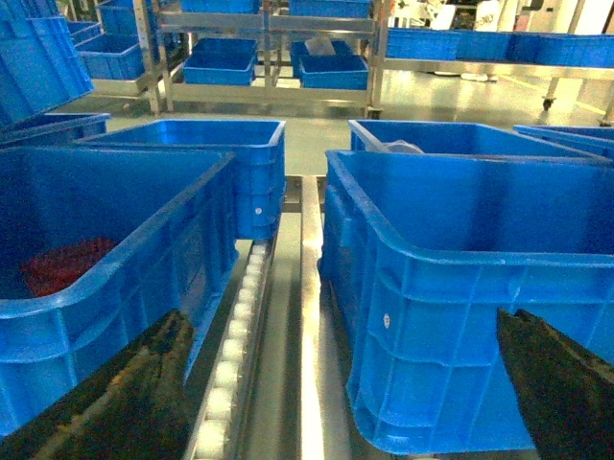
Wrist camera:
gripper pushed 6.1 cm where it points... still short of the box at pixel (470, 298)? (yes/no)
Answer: yes
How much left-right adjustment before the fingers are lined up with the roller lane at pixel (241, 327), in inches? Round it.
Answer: For the fingers to line up with the roller lane at pixel (241, 327), the hand should shift 4 in left.
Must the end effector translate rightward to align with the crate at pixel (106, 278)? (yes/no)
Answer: no
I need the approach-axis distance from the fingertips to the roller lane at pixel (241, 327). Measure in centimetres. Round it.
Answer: Along the tool axis, the roller lane at pixel (241, 327) sits beyond the tool tip by 26 cm.
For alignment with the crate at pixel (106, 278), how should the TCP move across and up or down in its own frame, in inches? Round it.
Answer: To line the gripper up with the crate at pixel (106, 278) in its own frame, it should move 5 in left and 2 in down.
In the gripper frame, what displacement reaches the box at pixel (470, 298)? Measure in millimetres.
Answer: In the end effector's own frame, reaching the box at pixel (470, 298) takes a move of 82 mm right, 75 mm down and 101 mm forward.
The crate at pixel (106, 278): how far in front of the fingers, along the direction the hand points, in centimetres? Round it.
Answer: Along where the gripper points, the separation between its tips and the crate at pixel (106, 278) is 9 cm.
